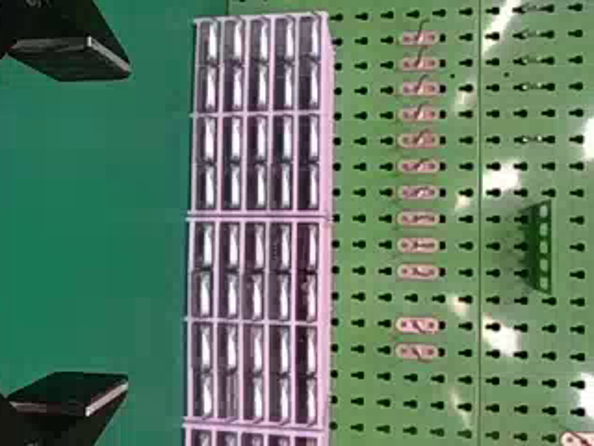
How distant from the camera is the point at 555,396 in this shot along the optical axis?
693 millimetres

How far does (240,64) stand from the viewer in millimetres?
665

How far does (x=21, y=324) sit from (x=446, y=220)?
25.68 inches

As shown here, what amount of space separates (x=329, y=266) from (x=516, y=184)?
38.3 centimetres

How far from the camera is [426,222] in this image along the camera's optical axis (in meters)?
0.747

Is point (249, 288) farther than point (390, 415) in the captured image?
No

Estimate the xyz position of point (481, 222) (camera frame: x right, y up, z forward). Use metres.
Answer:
(0.347, 0.002, 0.730)

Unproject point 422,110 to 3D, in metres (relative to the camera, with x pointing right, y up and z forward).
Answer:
(0.243, 0.217, 0.762)

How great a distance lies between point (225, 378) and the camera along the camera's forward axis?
25.60 inches

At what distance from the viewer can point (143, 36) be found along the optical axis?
0.544 meters

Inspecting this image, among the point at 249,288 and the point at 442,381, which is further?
the point at 442,381

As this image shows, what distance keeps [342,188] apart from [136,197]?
38.9cm

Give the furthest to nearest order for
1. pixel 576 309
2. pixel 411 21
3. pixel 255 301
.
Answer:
pixel 411 21, pixel 576 309, pixel 255 301

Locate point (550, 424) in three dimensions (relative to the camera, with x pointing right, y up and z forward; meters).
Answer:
(0.462, -0.368, 0.692)

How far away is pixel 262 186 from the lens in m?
0.643

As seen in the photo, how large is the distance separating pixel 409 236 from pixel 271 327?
310mm

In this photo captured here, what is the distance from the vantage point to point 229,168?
663 mm

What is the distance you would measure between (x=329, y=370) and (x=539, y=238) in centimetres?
44.8

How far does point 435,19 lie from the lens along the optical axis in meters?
0.765

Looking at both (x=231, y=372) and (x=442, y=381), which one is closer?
(x=231, y=372)

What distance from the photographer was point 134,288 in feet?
1.725

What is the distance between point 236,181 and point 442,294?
0.429 meters

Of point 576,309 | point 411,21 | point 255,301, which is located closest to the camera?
point 255,301
